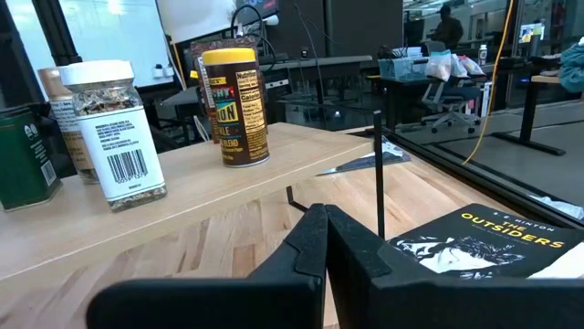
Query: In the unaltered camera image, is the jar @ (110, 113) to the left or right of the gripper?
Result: left
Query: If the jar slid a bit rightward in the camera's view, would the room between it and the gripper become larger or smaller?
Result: smaller
